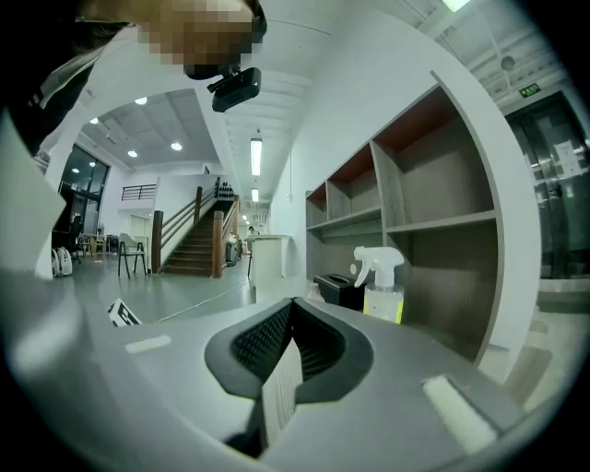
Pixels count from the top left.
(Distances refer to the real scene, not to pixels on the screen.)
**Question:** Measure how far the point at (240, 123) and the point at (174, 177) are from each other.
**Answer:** 2.35 meters

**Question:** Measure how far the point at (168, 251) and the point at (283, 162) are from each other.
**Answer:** 3.26 meters

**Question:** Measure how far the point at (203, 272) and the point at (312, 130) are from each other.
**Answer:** 2.86 meters

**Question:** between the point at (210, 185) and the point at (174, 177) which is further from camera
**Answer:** the point at (210, 185)

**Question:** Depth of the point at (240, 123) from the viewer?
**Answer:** 1.82 meters

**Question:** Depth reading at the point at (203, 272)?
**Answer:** 2.34 meters

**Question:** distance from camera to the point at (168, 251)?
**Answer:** 2.54 meters

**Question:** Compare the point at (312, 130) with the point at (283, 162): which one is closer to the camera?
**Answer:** the point at (312, 130)

